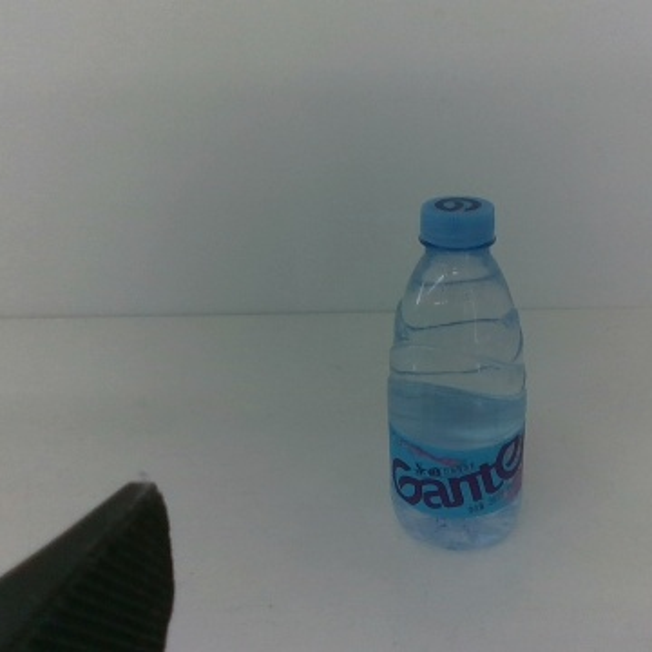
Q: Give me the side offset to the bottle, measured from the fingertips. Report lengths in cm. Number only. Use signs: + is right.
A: 3
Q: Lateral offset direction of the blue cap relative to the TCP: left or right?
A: right
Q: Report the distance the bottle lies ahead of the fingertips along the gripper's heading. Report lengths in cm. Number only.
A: 23
